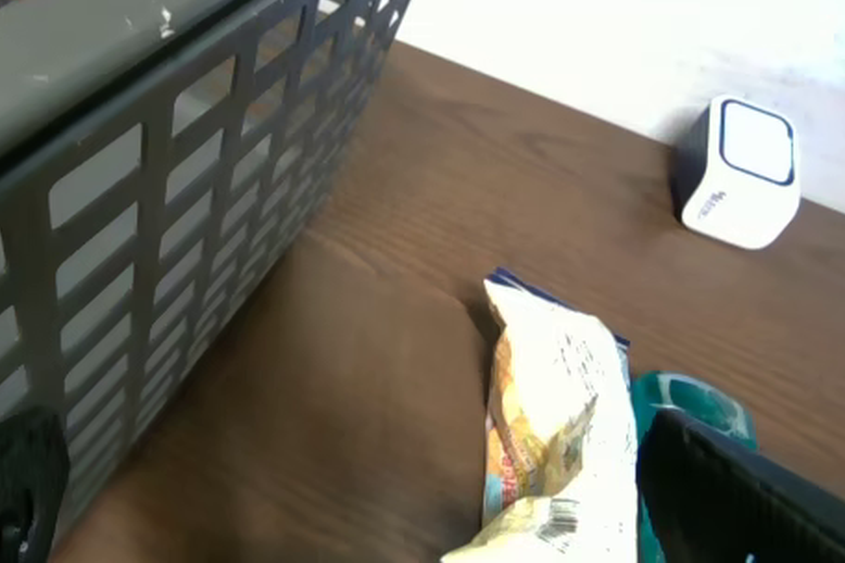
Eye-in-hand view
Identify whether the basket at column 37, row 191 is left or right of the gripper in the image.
left
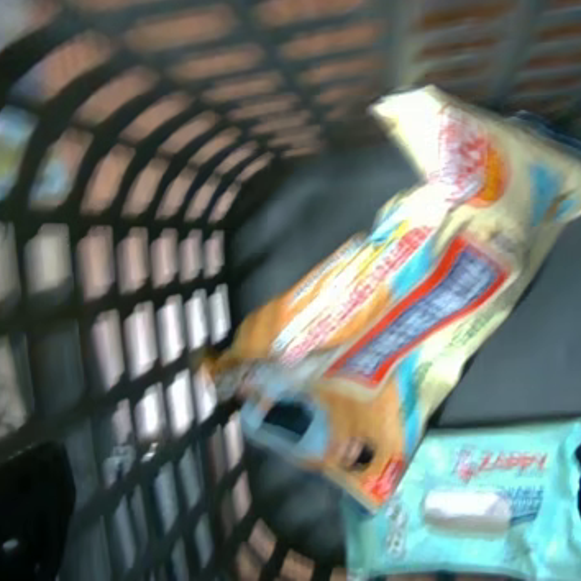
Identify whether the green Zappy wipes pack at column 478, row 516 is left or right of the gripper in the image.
right
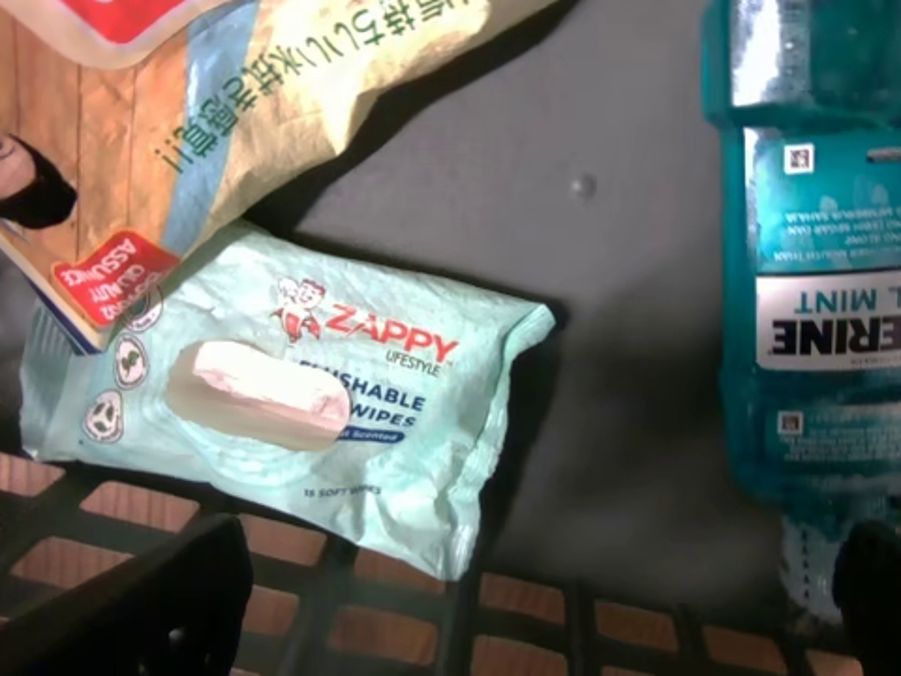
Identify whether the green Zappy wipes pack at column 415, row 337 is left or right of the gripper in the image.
left
